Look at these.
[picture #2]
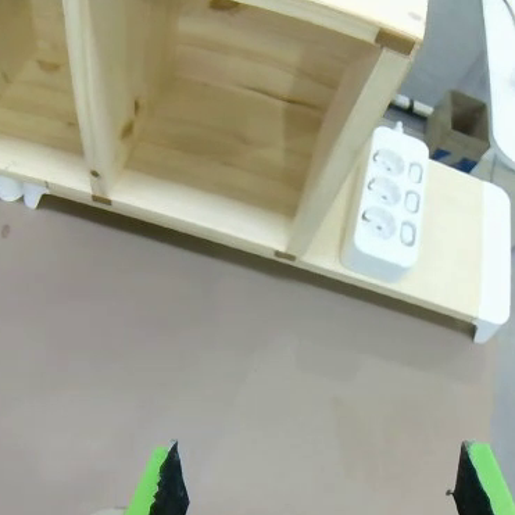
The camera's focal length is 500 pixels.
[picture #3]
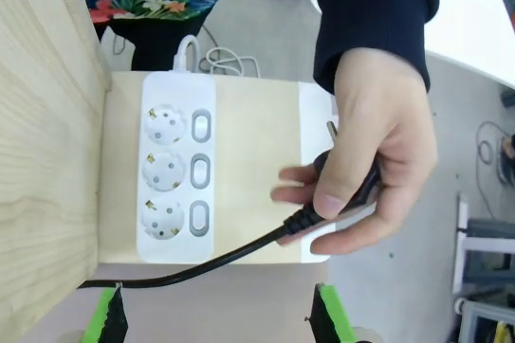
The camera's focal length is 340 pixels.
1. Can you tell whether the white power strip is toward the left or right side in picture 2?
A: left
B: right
B
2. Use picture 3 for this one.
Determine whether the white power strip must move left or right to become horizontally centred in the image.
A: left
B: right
B
